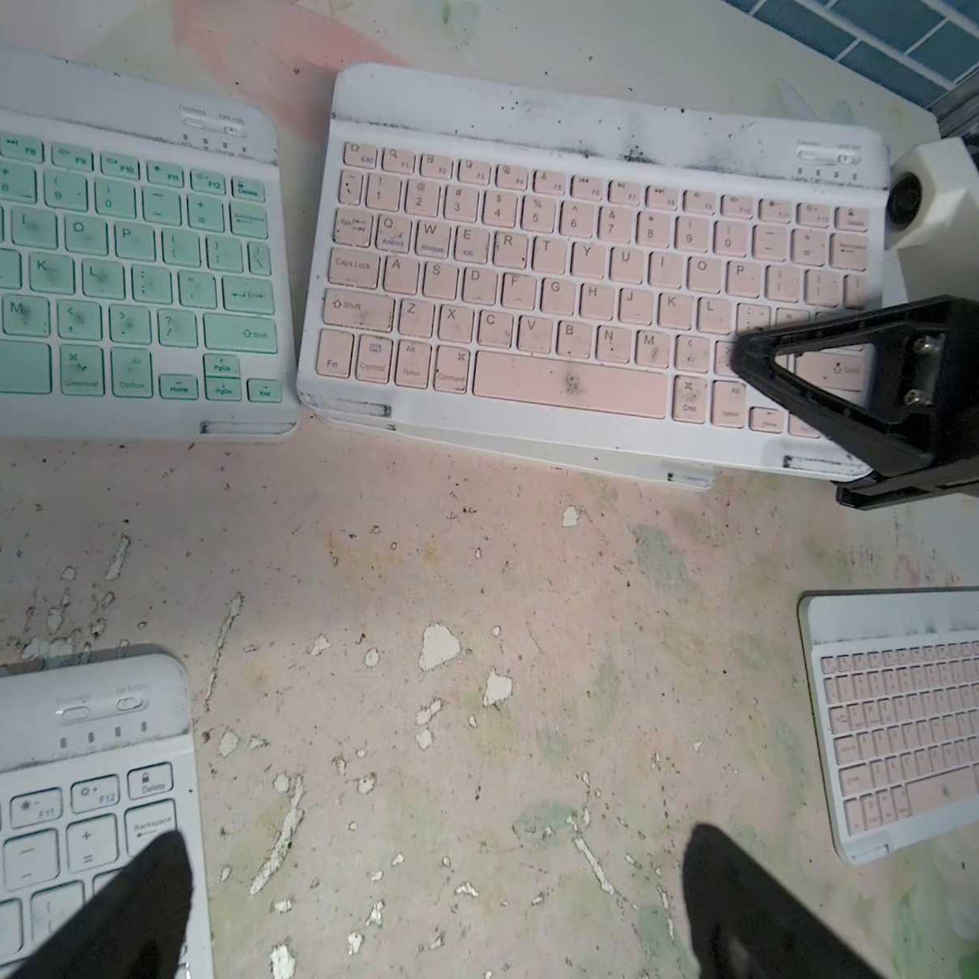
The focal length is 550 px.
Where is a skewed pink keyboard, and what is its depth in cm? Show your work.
Position in the image: (516, 283)
Opposite edges: (578, 409), (607, 179)
Size in pixels = √((607 - 578)² + (409 - 179)²) = 232 px
Actual size ≈ 9.8 cm
Distance = focal length × actual size / size in pixels = 550 × 9.8 / 232 = 23.2 cm
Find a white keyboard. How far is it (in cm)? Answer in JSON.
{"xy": [924, 739], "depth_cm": 37.0}
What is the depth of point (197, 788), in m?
0.199
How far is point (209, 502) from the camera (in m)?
0.218
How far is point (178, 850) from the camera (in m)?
0.087
